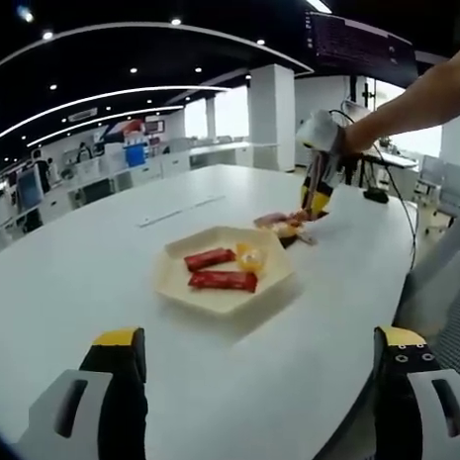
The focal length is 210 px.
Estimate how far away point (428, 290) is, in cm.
22.9
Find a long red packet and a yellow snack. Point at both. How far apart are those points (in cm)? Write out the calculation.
Long red packet: pixel (203, 279), depth ~ 28.7 cm
Yellow snack: pixel (251, 257), depth ~ 32.5 cm
Gap across the image ~ 7.4 cm
Depth gap = 32.5 - 28.7 = 3.8 cm
Distance = sqrt(gap across the image**2 + depth gap**2) = sqrt(7.4**2 + 3.8**2) = 8.3 cm
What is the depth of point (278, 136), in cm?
389.1
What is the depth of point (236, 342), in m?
0.215
